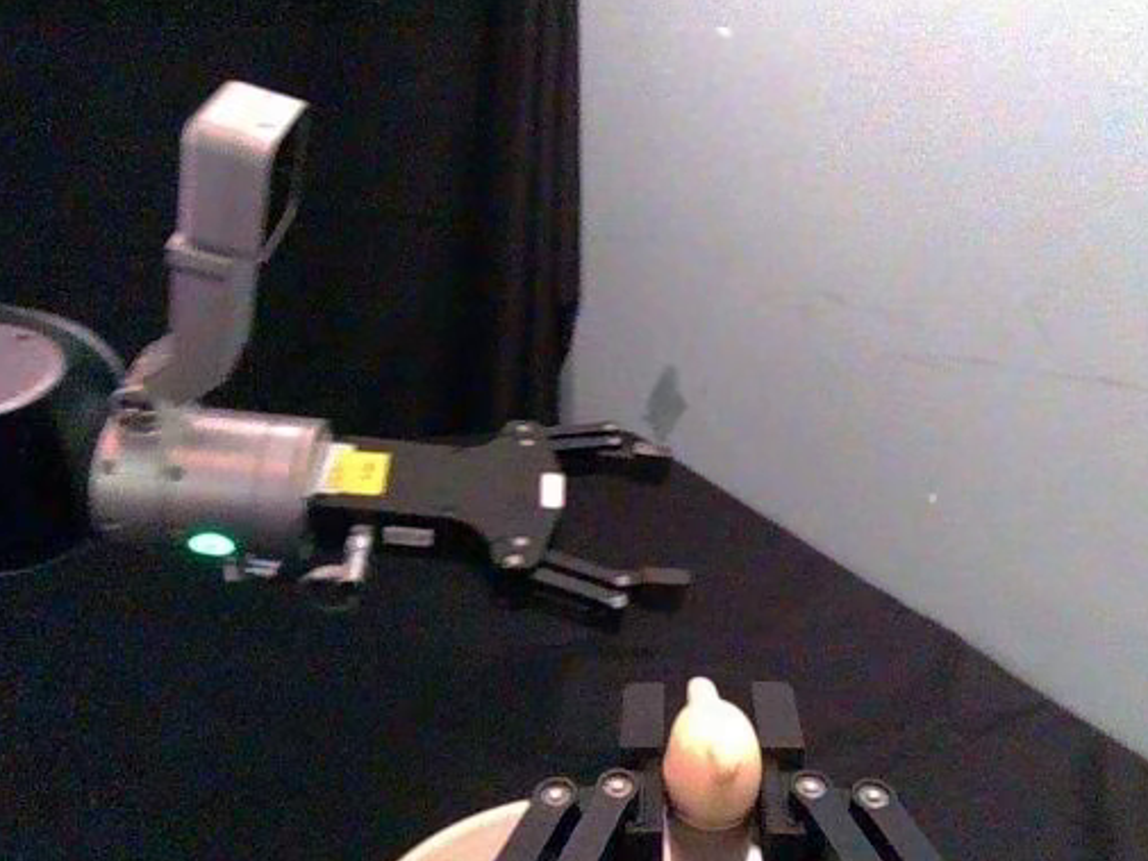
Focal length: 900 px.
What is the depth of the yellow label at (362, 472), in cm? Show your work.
Real span: about 2.2 cm
Endpoints: (330, 472), (387, 472)
Apparent span = 387 - 330 = 57 px
Depth = focal length * real span / apparent span = 900 * 2.2 / 57 = 34.7 cm
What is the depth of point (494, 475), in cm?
37.0
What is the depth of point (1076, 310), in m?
0.47
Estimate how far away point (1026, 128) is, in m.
0.49
